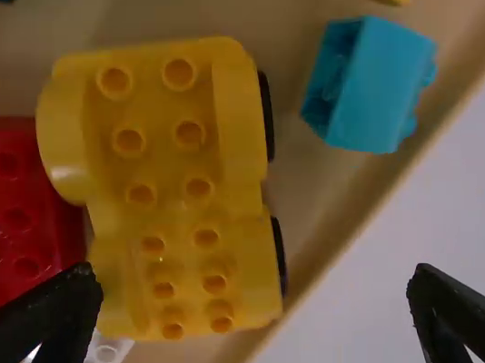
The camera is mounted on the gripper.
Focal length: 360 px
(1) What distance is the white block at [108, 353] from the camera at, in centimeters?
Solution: The white block at [108, 353] sits 13.7 cm from the camera.
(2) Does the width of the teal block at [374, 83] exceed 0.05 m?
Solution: No.
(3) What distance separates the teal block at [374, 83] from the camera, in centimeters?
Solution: In camera coordinates, the teal block at [374, 83] has a depth of 8.7 cm.
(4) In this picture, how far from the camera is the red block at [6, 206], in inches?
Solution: The estimated depth of the red block at [6, 206] from the camera is 4.0 in.
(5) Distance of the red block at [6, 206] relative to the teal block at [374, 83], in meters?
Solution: The estimated distance from the red block at [6, 206] to the teal block at [374, 83] is 0.108 m.
